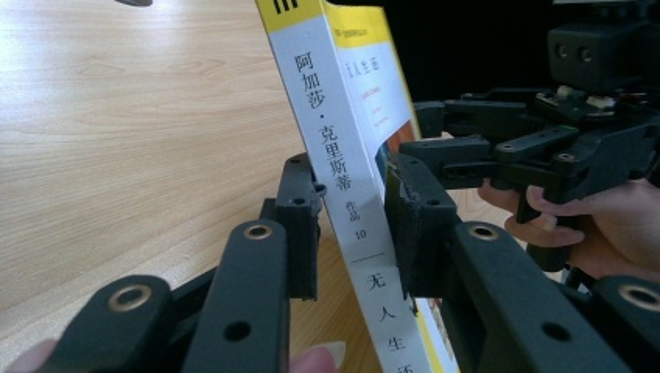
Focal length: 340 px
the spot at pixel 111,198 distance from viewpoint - 19 cm
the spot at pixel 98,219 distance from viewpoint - 18 cm
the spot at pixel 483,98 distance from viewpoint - 23 cm
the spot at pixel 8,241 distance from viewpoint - 16 cm
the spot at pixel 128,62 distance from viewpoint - 28 cm
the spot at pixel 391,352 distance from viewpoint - 12 cm
